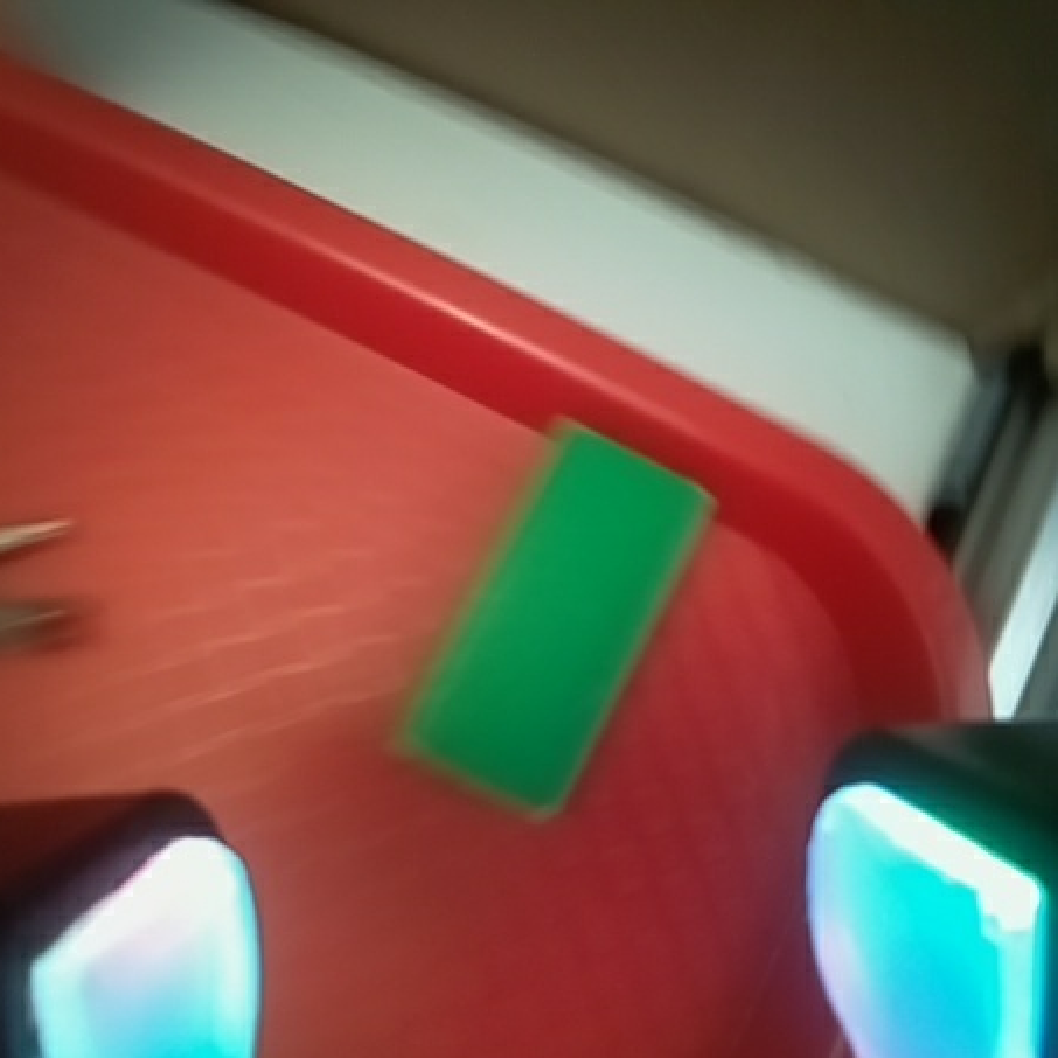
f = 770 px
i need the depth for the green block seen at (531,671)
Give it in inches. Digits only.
5.1
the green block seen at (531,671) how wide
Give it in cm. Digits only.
2.9
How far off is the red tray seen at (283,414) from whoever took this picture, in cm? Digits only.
14.5
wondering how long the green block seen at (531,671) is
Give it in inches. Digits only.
2.5
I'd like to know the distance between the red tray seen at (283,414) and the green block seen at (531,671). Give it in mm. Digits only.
68
